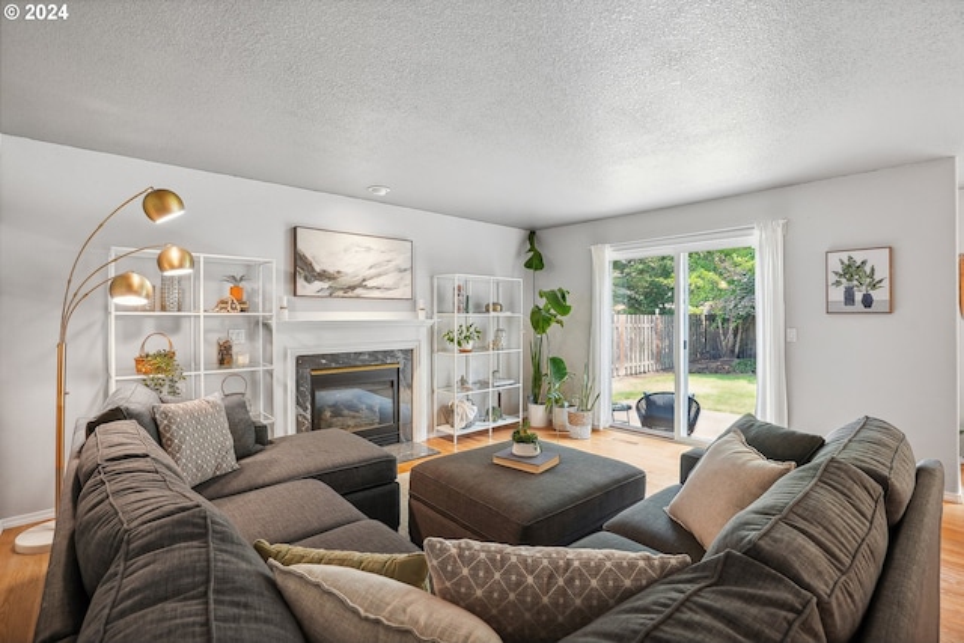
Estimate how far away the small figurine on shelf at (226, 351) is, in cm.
353.5
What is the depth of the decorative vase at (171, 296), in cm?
323.0
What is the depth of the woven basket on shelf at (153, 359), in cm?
309.4
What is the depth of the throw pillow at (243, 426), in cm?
262.5
